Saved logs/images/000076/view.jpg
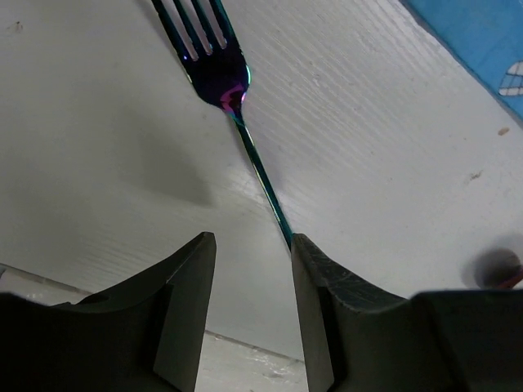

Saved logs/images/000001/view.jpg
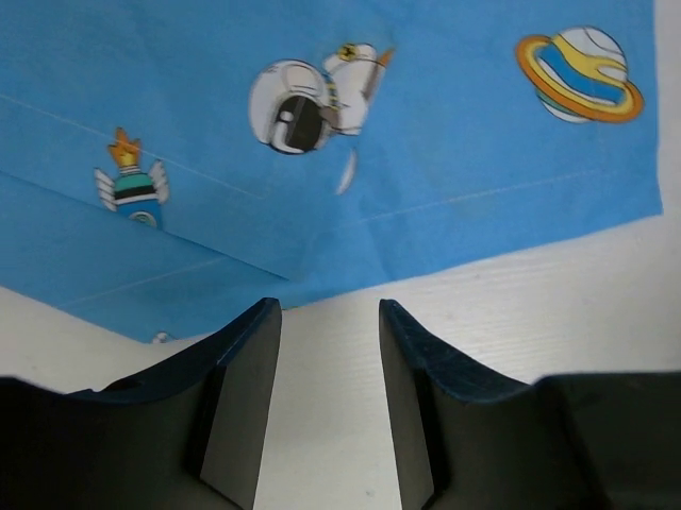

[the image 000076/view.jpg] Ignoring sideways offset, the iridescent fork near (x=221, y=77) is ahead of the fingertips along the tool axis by 4 centimeters.
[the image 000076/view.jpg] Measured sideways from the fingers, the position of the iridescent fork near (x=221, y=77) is 1 centimeter left.
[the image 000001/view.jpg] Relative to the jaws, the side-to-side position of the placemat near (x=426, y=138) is 4 centimeters right.
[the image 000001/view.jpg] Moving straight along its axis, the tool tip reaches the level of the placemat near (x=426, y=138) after 7 centimeters.
